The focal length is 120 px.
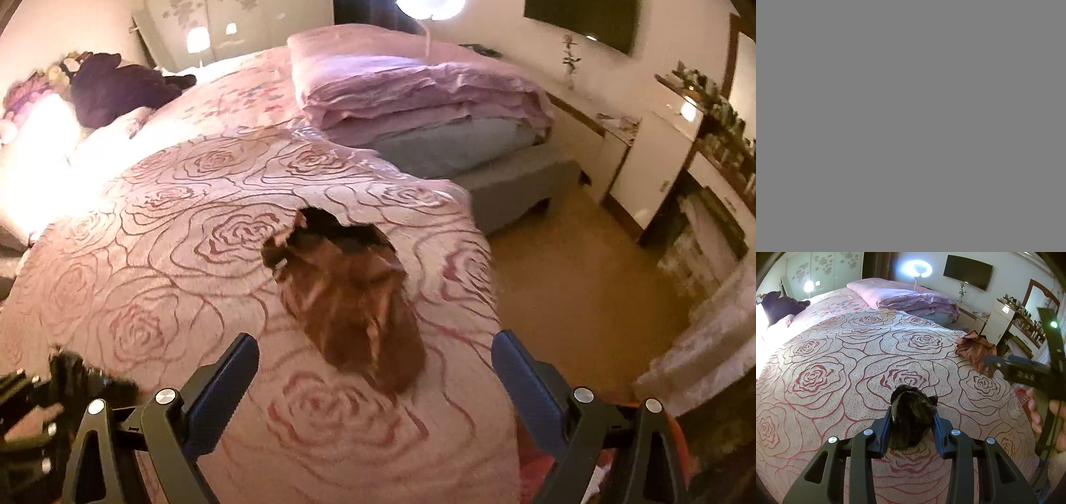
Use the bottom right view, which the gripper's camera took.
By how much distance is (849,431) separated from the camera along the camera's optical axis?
0.112 m

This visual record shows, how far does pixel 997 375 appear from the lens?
223 mm

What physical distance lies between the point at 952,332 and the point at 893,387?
0.800ft

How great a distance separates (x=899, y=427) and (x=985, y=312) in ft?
6.029

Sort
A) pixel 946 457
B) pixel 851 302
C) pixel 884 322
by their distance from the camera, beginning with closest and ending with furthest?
pixel 946 457
pixel 884 322
pixel 851 302

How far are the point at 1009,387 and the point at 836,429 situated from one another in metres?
0.329

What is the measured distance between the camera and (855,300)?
795 millimetres

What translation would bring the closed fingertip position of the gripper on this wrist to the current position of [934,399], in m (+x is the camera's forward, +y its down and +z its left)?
(0.001, -0.014, -0.026)

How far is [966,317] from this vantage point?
140.4cm

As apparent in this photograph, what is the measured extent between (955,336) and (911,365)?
7.26 inches

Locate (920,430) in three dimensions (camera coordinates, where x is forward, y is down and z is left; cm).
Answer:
(9.8, 4.3, -0.8)

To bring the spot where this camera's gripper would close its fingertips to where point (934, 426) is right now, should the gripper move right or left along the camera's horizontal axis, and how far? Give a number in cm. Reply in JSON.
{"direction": "right", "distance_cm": 1.9}

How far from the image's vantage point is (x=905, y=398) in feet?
0.320

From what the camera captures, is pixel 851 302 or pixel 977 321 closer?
pixel 851 302

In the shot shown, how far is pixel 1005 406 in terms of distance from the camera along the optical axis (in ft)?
0.573

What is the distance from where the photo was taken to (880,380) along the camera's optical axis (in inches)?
6.37

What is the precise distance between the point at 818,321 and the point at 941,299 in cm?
94.4

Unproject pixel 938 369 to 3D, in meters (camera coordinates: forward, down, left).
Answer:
(0.196, -0.019, -0.047)

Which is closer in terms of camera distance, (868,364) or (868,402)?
(868,402)

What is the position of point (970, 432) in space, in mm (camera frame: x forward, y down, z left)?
(136, 69, -79)

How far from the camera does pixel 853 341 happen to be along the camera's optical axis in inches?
8.09

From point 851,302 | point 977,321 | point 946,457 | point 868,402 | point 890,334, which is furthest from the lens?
point 977,321

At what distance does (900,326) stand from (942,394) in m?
0.232

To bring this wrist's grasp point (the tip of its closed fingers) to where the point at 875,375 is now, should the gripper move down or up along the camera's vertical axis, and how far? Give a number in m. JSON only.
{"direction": "up", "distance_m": 0.043}

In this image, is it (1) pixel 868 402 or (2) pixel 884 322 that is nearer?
(1) pixel 868 402

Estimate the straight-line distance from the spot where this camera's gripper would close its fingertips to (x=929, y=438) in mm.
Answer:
39

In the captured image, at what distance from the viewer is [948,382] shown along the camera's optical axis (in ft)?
0.599
